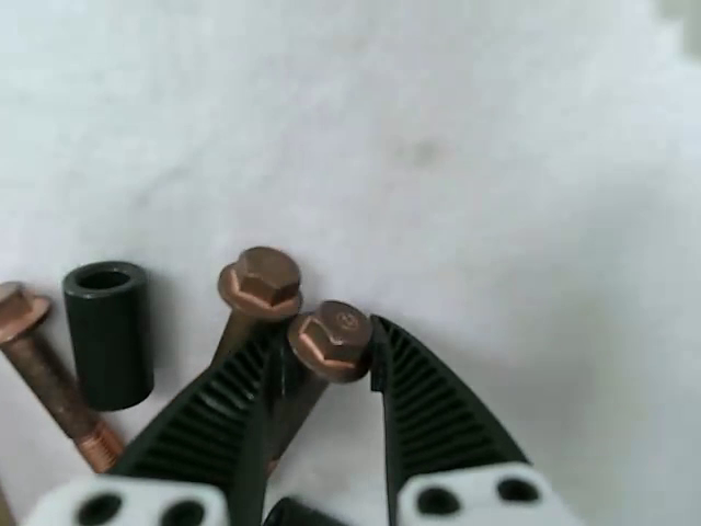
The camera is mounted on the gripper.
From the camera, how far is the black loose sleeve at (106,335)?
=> Roughly 12.8 centimetres.
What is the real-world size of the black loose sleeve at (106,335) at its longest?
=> Roughly 4.1 centimetres.
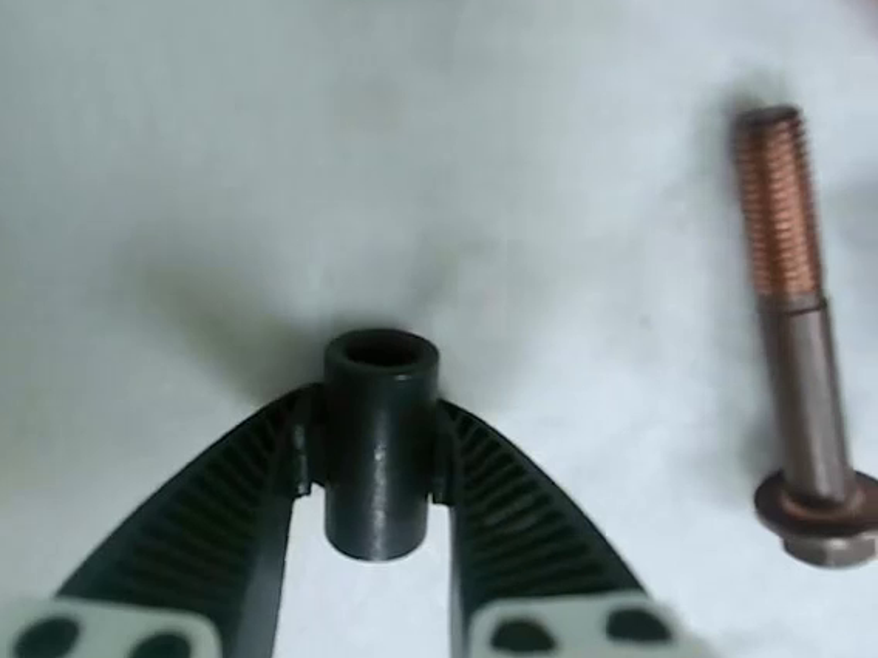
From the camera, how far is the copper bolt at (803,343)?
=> Roughly 11.4 centimetres.
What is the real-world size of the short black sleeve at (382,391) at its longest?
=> Roughly 4.1 centimetres.
